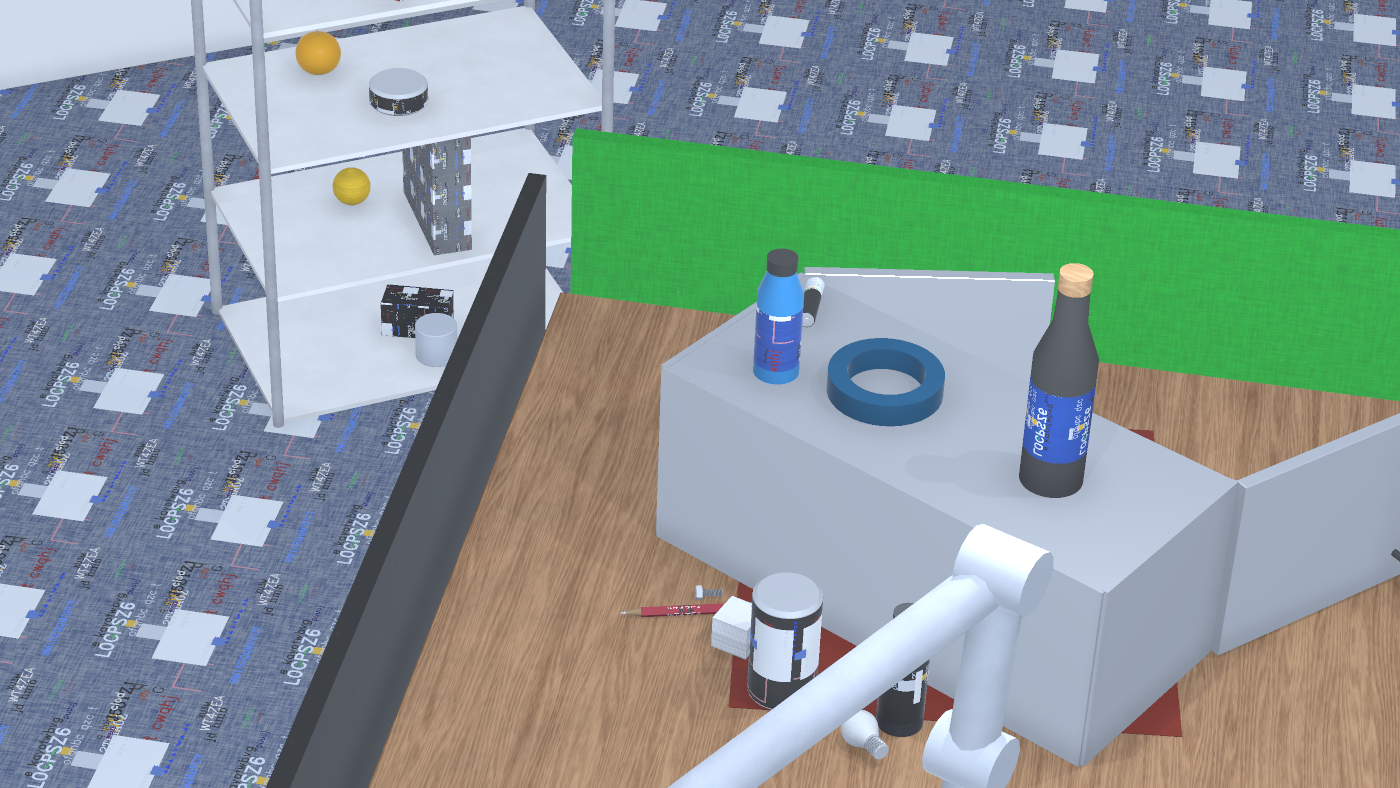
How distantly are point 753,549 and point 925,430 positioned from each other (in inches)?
8.81

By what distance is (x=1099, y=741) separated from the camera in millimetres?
2963

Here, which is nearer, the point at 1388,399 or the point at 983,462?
the point at 983,462

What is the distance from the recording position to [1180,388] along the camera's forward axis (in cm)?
345.6

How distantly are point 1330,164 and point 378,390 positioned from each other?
5.649ft

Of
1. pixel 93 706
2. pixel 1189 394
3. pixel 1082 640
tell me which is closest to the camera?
pixel 1082 640

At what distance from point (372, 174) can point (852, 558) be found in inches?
78.34

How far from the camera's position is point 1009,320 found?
326.9 cm

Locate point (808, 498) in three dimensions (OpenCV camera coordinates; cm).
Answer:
(10.4, 10.0, 303.6)

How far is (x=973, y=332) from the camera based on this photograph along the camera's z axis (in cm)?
327.8

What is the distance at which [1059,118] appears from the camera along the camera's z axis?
549.5cm

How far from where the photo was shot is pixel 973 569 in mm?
2576

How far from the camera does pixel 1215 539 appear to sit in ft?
9.801

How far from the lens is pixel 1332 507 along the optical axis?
3068 mm

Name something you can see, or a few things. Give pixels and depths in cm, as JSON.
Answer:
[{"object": "battery", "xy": [812, 300], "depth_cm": 316.4}]

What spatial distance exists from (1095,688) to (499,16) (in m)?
2.197

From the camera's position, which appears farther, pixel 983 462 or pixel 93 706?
pixel 93 706

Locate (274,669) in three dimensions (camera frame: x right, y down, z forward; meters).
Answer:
(-0.570, 0.369, 4.256)
